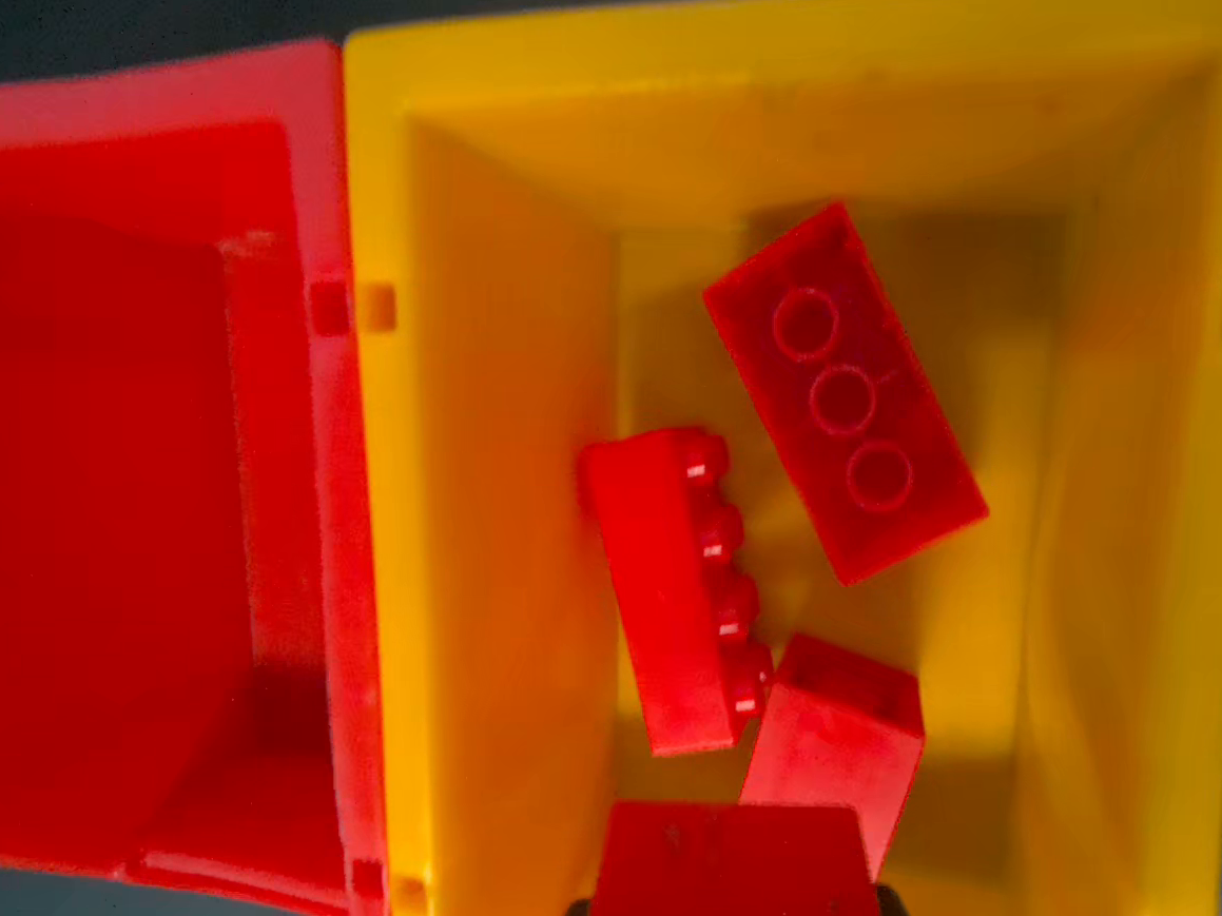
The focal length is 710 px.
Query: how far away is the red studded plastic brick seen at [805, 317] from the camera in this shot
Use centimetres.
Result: Depth: 13.9 cm.
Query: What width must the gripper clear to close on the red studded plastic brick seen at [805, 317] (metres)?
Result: Around 0.031 m, I'd say.
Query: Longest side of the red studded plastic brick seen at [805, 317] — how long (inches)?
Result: It comes to about 2.4 in.
